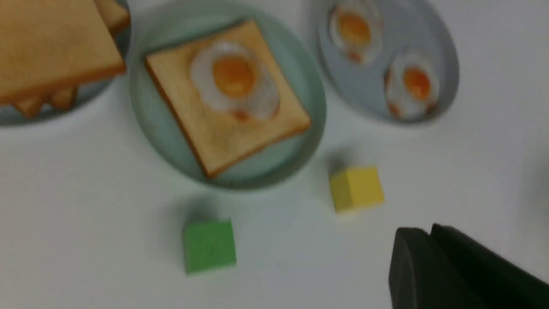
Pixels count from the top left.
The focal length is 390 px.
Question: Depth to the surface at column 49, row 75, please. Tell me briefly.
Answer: Roughly 27.7 cm from the viewpoint.

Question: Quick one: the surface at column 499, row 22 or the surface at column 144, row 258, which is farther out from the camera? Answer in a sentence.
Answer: The surface at column 499, row 22 is farther.

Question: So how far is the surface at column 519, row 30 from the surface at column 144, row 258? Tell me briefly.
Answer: About 59.9 cm apart.

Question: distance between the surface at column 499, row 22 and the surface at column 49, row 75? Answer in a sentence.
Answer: I'd say 57.9 cm.

